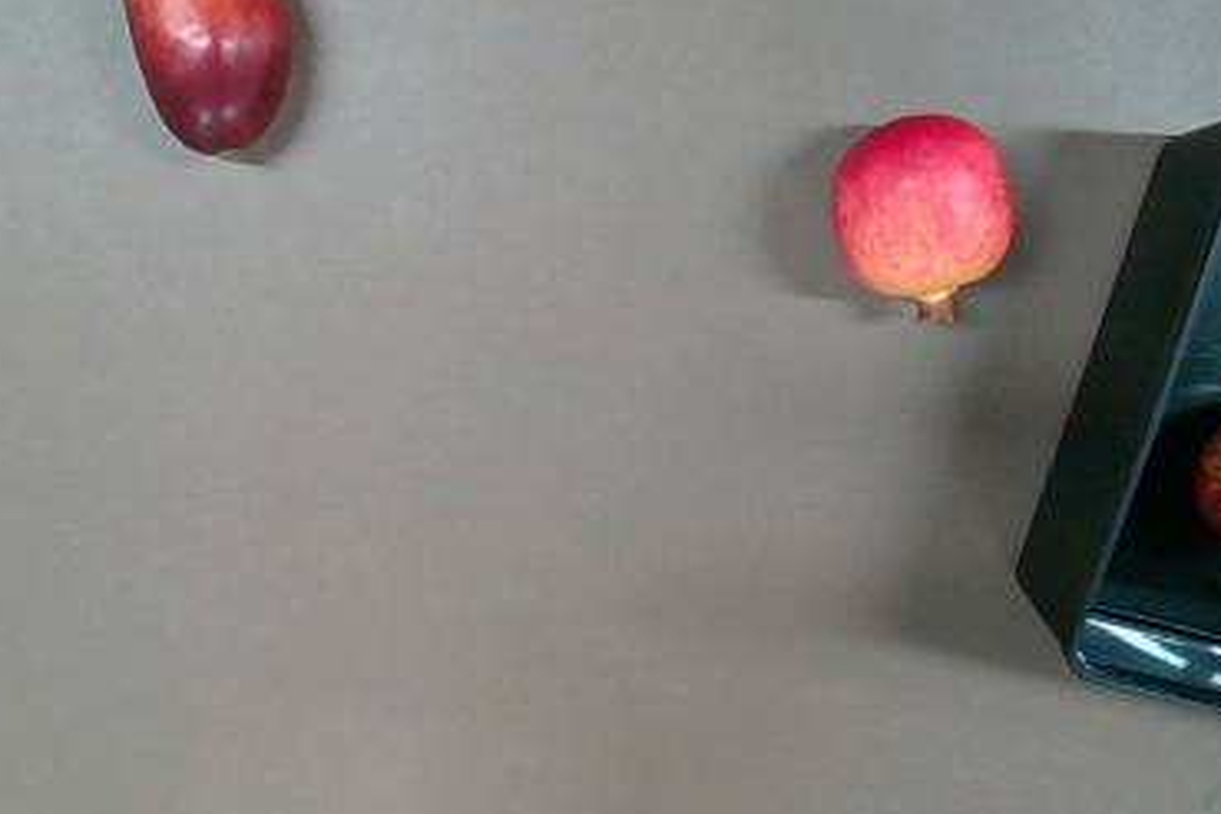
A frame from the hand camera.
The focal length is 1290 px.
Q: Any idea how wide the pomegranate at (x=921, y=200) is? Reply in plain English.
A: The width of the pomegranate at (x=921, y=200) is 7.9 centimetres.
